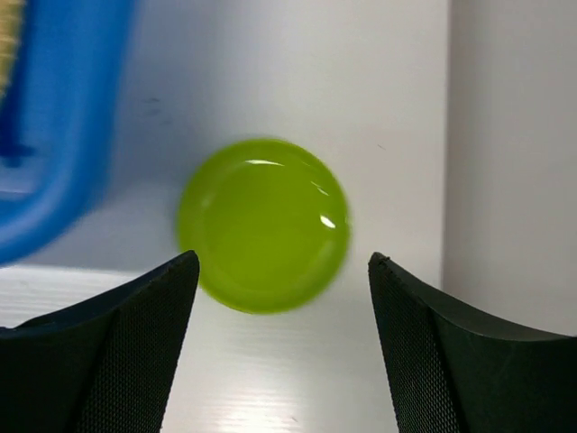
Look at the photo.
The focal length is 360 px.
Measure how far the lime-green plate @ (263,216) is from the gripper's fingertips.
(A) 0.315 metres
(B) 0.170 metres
B
